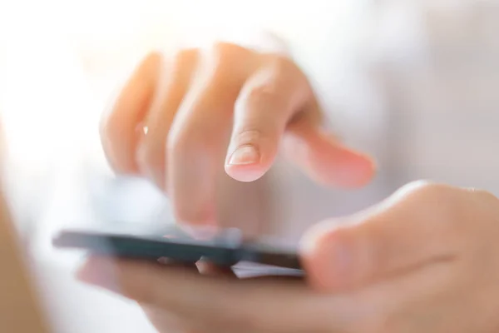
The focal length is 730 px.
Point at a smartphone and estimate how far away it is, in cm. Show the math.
Position in the image: (182, 246)
Endpoints: (52, 239), (297, 256)
Size in pixels = √((297 − 52)² + (256 − 239)²) = 246 px
Physical size ≈ 8.5 cm
Distance from the camera = focal length × physical size ÷ size in pixels = 730 × 8.5 ÷ 246 = 25.2 cm
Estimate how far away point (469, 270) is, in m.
0.253
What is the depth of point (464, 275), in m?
0.252
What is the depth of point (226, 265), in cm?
24.7
